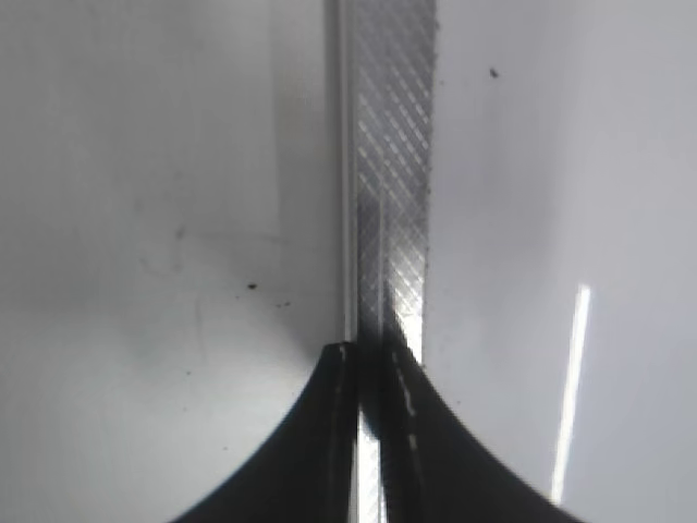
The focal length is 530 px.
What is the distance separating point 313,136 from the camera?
4.58 inches

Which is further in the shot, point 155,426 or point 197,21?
point 155,426

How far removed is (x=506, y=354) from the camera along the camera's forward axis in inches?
5.50

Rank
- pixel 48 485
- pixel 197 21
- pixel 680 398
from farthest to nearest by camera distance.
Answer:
pixel 680 398 → pixel 48 485 → pixel 197 21

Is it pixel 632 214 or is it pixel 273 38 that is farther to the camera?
pixel 632 214

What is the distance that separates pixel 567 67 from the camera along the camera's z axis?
0.120m

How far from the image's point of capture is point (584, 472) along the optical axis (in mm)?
158

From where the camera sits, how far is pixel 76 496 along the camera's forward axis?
0.425 ft

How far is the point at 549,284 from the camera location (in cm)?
13.6

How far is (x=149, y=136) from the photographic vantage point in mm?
109

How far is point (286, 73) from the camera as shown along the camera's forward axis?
11.1 centimetres

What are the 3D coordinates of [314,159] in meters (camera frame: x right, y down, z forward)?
(-0.008, -0.019, 0.118)

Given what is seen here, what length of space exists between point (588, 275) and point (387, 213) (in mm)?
59

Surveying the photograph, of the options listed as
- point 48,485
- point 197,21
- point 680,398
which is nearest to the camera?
point 197,21

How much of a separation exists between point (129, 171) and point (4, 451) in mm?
71

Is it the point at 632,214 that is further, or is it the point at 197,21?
the point at 632,214

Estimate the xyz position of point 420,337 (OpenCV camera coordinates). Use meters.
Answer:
(0.017, 0.022, 0.125)

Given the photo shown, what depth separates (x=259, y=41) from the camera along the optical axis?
4.27 inches

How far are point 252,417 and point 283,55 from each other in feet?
0.282

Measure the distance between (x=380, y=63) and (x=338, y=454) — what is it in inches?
2.94

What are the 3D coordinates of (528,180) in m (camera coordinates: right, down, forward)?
(0.042, -0.015, 0.126)

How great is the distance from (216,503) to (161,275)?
2.51 inches

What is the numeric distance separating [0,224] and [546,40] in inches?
4.72
